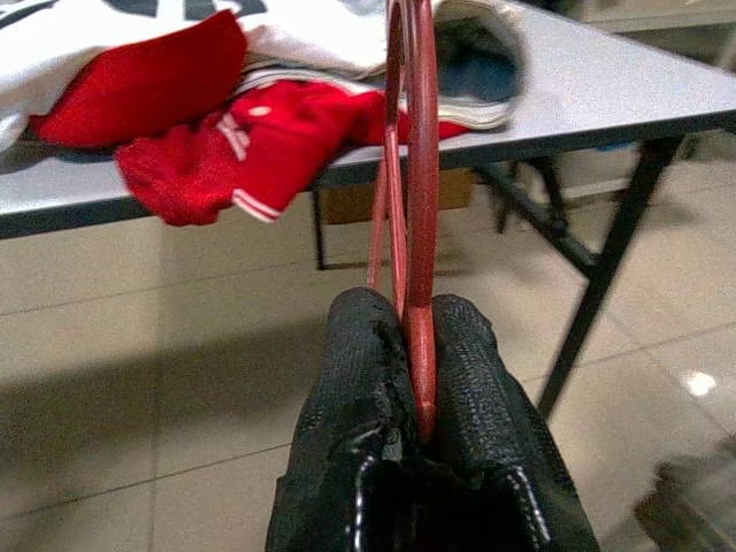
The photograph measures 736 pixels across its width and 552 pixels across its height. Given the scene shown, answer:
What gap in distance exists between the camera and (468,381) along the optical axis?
0.06 metres

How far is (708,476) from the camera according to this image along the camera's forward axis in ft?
1.42

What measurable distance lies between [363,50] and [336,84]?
0.144 ft

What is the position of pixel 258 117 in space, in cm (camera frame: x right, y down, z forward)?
(-6.6, -9.0, 27.0)

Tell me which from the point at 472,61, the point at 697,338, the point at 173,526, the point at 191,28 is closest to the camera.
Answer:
the point at 191,28

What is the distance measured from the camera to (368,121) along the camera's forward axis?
28.8 centimetres

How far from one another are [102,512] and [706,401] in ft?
3.76

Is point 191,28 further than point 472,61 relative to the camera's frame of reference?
No

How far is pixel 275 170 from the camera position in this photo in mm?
266

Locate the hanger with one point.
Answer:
[414, 231]

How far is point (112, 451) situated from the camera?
2.829 feet

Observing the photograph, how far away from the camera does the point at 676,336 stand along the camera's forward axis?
40.31 inches

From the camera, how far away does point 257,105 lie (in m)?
0.28

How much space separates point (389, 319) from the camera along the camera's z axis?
0.08m

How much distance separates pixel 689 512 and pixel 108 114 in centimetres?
56.3

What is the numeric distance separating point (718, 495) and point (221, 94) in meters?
0.53

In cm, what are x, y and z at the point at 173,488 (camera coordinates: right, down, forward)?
(-35.3, 38.5, 82.4)

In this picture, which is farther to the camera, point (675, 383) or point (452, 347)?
point (675, 383)
